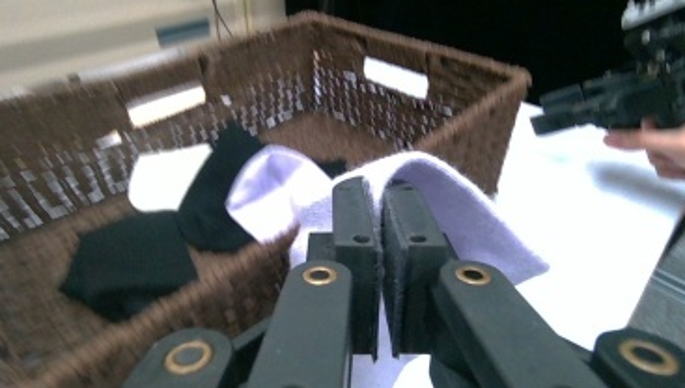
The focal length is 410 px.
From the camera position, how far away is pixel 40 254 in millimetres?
315

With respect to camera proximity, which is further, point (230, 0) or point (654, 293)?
point (230, 0)

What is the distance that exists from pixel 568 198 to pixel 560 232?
54mm

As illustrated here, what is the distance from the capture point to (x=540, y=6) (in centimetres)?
112.9

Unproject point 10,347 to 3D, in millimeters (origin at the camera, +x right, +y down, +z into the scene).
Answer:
(-196, 91, 232)

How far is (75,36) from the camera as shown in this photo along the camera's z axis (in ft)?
4.263

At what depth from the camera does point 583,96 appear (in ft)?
1.394

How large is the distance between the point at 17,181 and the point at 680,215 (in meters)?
0.581

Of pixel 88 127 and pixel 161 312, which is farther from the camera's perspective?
pixel 88 127

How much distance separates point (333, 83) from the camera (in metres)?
0.481

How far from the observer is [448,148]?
265 mm

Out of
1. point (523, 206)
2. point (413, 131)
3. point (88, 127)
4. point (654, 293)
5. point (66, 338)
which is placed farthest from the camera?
point (654, 293)

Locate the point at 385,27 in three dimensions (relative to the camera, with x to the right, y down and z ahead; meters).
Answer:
(0.167, -0.654, 1.579)

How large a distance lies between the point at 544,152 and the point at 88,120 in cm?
46.2

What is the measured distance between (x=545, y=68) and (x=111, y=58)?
144.2cm

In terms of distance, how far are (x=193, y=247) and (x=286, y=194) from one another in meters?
0.088

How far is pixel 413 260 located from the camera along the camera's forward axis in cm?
7.6

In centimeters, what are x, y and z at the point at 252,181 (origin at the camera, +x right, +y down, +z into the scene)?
(-7.4, -1.0, 33.4)

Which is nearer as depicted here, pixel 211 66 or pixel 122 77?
pixel 122 77

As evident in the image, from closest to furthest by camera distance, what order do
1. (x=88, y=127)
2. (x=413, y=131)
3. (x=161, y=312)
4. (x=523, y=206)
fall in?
(x=161, y=312), (x=88, y=127), (x=523, y=206), (x=413, y=131)

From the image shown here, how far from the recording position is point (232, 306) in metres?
0.174

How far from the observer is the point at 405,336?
0.083 metres

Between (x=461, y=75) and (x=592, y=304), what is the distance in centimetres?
21.3
